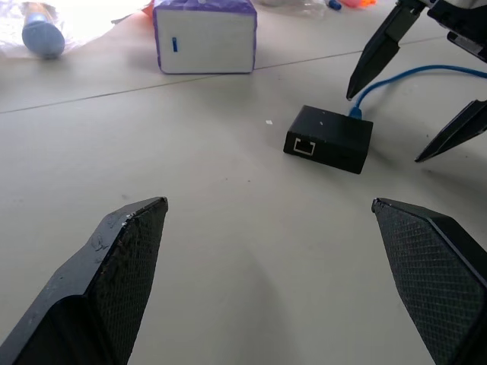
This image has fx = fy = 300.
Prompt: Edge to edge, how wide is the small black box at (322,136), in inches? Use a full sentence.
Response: A grasp on the small black box at (322,136) requires a jaw opening of about 2.2 in.

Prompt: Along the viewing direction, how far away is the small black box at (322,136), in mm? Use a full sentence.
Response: The estimated depth of the small black box at (322,136) from the camera is 210 mm.

